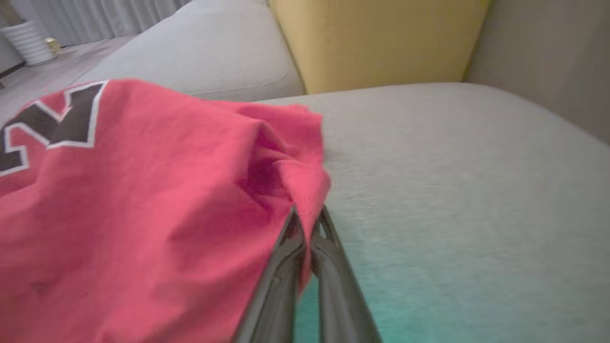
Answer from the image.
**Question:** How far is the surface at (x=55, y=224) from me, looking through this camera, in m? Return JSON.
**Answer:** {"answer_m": 0.108}

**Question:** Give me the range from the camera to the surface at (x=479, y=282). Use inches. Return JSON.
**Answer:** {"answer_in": 4.9}

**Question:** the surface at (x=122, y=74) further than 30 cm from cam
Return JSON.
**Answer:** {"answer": true}

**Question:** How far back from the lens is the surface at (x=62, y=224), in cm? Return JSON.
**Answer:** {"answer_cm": 10.9}

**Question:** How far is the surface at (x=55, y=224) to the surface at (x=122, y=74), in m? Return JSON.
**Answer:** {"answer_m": 0.528}

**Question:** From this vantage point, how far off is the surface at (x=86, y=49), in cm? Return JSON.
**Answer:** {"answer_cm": 250.5}

